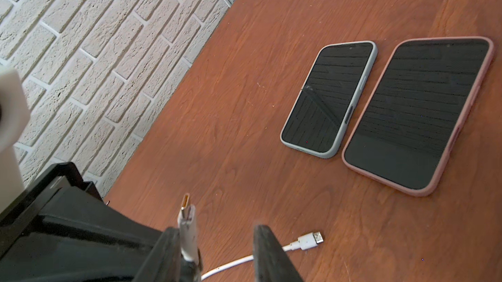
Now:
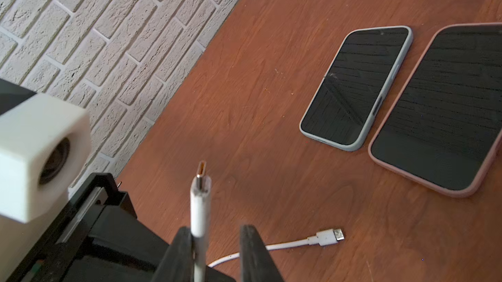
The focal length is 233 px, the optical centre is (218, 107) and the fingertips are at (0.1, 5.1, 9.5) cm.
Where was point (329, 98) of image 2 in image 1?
[307, 108]
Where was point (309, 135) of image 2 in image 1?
[289, 144]
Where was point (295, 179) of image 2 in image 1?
[278, 188]
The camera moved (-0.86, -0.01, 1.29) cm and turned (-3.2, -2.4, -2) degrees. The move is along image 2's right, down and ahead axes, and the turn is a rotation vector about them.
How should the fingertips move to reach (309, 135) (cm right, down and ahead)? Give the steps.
Same point in image 1: (289, 144)
Lens distortion: small
Corrected for the turn = (289, 144) rotated by (3.2, 2.4, 2) degrees = (298, 134)
Shift in x = 298 - 309 = -11 px
Pixels from centre = 298 - 218 = 80 px
Depth = (focal length * move right - pixels from centre * move ahead) / shift = (233 * (-0.86) - 80 * 1.29) / (-11) = (-200.38 - 103.2) / (-11) = -303.58 / (-11) = 27.6 cm
Right of the camera ~ 10.7 cm
Down from the camera ~ 3.0 cm
Offset = (right, down, depth) - fingertips = (10.7, 3.0, 27.6) - (0.1, 5.1, 9.5) = (10.6, -2.1, 18.1) cm
Between the fingers? no
